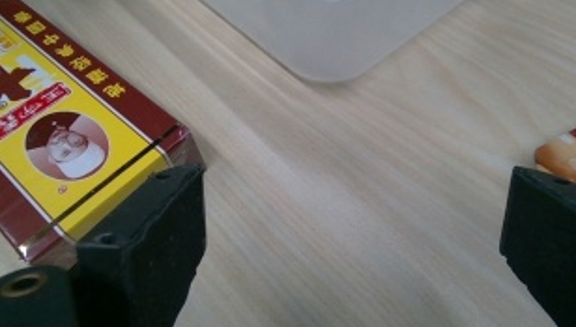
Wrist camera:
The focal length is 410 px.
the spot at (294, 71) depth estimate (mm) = 170
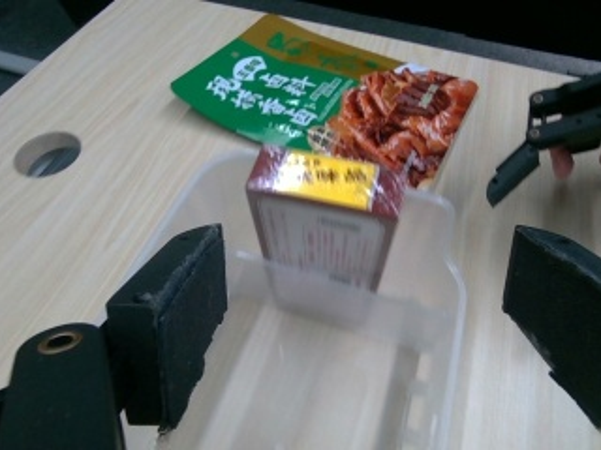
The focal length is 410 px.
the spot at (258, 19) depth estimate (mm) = 422
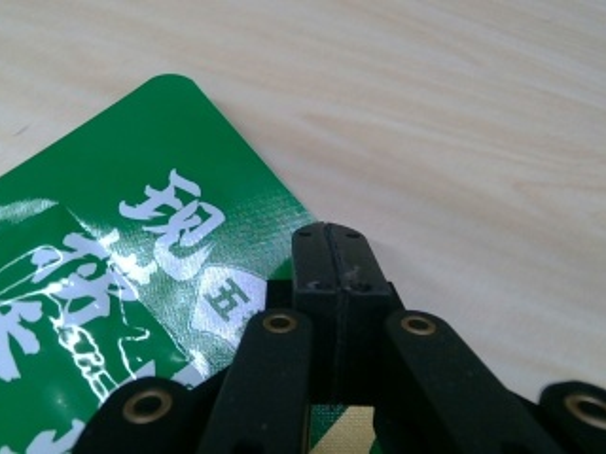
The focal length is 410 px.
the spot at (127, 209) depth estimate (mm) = 93
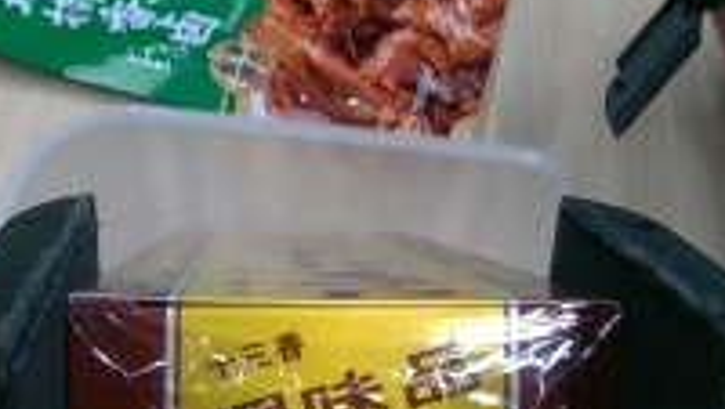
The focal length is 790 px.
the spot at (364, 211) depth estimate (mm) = 200
